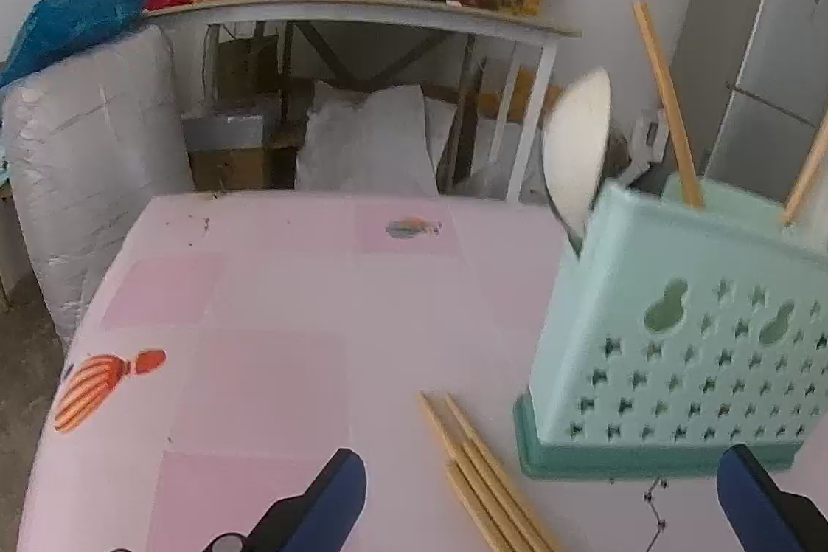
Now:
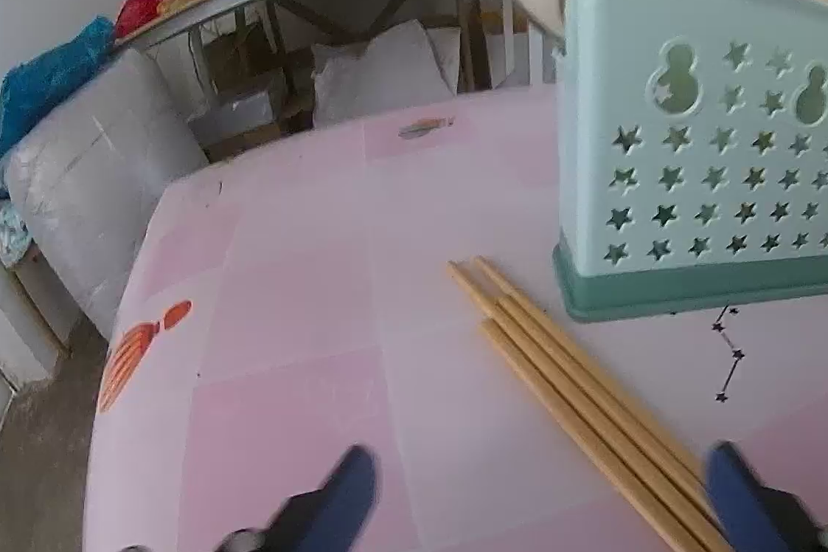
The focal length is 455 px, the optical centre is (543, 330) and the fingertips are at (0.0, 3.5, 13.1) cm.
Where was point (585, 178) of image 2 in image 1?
[566, 368]
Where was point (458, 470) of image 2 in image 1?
out of view
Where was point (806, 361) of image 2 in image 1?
[718, 535]
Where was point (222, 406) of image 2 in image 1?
[188, 483]
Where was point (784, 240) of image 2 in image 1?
[722, 432]
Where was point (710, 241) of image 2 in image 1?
[657, 429]
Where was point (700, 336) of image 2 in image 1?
[631, 505]
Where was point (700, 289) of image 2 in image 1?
[640, 464]
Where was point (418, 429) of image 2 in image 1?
[381, 550]
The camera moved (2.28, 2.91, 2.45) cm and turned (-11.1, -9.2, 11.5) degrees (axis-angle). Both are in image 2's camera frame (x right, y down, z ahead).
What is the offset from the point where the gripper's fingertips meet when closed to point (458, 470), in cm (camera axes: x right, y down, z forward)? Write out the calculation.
In image 1: out of view, so can't triangulate
Depth ≈ 14.6 cm
Right of the camera ≈ -2.9 cm
Down from the camera ≈ 4.7 cm
Offset = (right, down, depth) − fingertips = (-2.9, 4.7, 14.6) − (0.0, 3.5, 13.1) = (-2.9, 1.2, 1.5) cm
Is that point where the fingertips would close? maybe
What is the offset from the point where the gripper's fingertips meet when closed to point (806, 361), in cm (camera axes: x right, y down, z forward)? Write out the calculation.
In image 1: (718, 535)
Lens distortion: too large to triangulate
Depth ≈ 17.6 cm
Right of the camera ≈ 11.6 cm
Down from the camera ≈ 1.4 cm
Offset = (right, down, depth) − fingertips = (11.6, 1.4, 17.6) − (0.0, 3.5, 13.1) = (11.6, -2.1, 4.5) cm
Is that point where the fingertips would close? no
